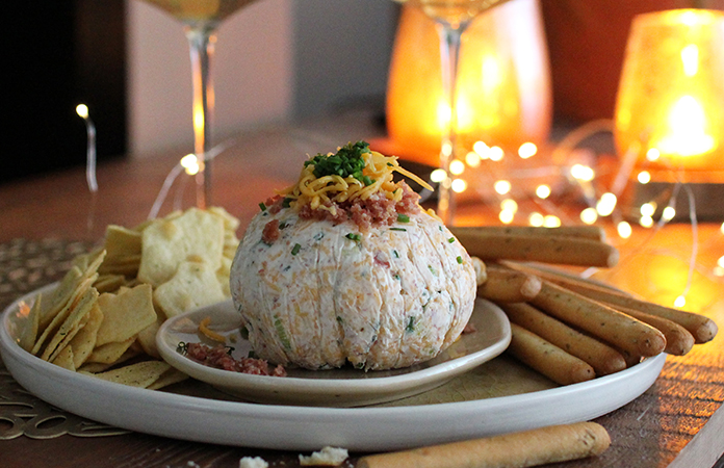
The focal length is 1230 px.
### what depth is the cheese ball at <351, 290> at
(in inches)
21.4in or so.

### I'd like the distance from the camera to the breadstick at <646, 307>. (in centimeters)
Somewhere near 61.5cm.

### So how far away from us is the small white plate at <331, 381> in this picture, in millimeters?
Depth: 512mm.

